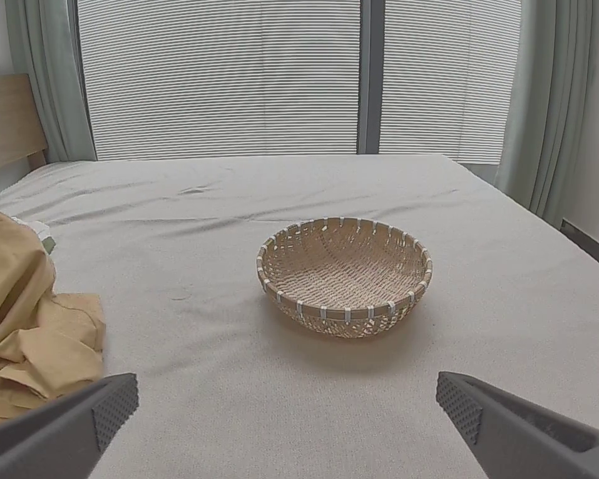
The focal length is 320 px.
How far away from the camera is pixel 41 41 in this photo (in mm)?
1052

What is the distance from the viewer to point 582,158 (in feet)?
4.12

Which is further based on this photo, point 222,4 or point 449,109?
point 449,109

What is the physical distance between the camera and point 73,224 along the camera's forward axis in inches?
30.41

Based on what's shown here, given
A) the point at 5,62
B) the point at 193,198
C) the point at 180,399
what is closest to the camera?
the point at 180,399

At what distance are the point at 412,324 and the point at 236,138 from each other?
126.2 cm

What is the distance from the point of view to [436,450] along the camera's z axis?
295 mm

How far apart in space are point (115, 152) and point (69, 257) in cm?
104.3

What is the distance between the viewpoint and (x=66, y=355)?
0.32 meters

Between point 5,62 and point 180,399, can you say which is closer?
point 180,399

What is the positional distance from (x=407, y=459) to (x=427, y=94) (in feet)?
4.70

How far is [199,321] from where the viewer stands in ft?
1.58

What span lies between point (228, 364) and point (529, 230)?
0.78m

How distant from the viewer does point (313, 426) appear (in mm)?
332

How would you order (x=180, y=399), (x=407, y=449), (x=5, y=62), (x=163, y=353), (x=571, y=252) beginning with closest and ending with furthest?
(x=407, y=449)
(x=180, y=399)
(x=163, y=353)
(x=571, y=252)
(x=5, y=62)

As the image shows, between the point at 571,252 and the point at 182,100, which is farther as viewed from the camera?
the point at 182,100

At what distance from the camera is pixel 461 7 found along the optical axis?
113.5 cm

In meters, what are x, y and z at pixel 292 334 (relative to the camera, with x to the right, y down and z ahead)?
(-0.009, 0.134, 0.455)

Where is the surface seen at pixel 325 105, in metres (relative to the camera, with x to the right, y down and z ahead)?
(0.126, -0.624, 1.437)

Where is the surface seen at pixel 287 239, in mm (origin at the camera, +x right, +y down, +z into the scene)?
(-21, -1, 585)

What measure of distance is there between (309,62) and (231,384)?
138.4 cm

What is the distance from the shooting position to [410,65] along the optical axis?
4.159 ft

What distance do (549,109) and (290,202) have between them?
1.33 meters
